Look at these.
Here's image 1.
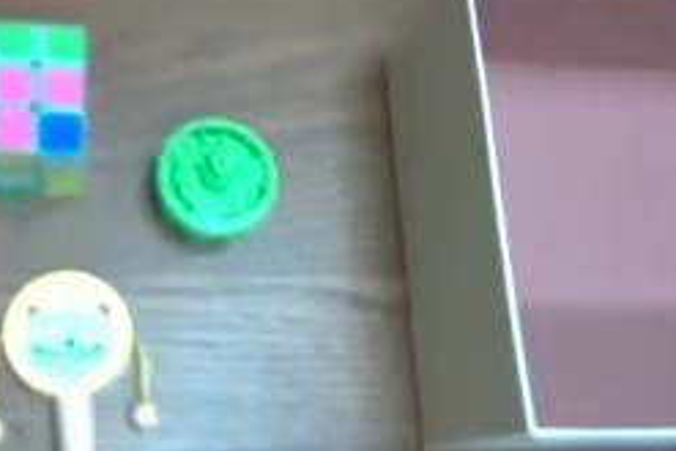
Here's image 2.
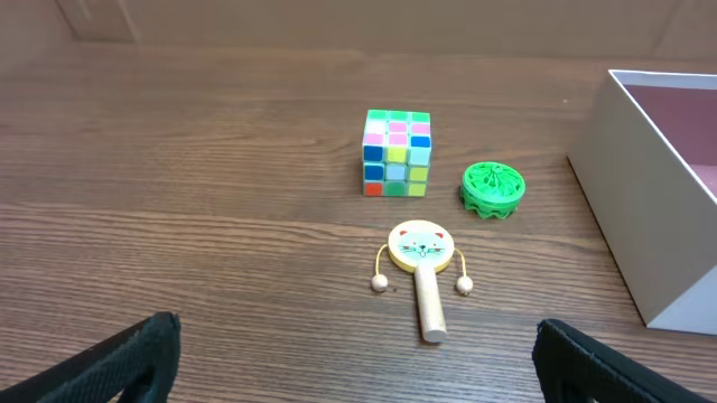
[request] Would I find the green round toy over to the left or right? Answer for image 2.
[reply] Right.
